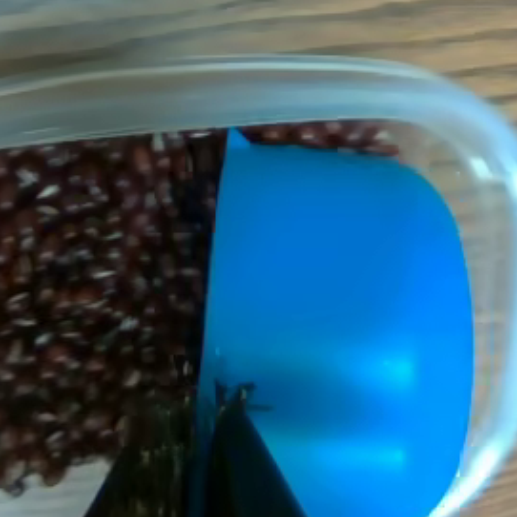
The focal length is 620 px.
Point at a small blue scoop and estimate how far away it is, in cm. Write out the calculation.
Pixel: (348, 325)
Edge pixels: (207, 328), (473, 353)
Apparent span = √((473 − 207)² + (353 − 328)²) = 267 px
Real span ≈ 4.5 cm
Distance from the camera = focal length × real span ÷ apparent span = 620 × 4.5 ÷ 267 = 10.4 cm
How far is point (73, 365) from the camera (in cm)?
15.9
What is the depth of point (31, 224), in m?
0.14
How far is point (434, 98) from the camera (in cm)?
12.2
